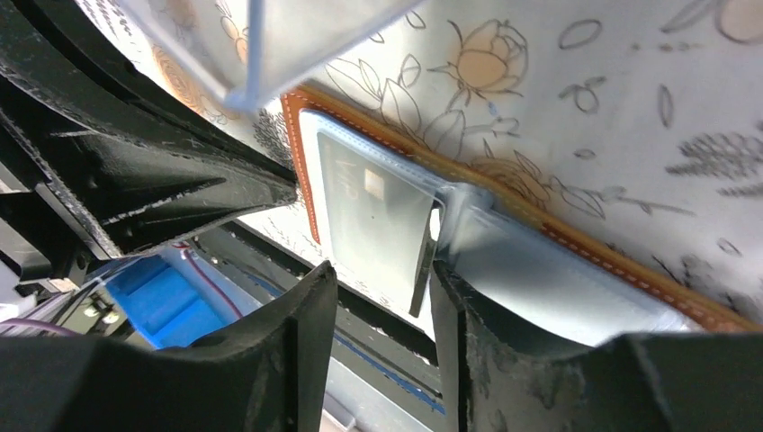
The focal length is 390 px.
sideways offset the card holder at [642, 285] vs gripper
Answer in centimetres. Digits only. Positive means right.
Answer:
+6.8
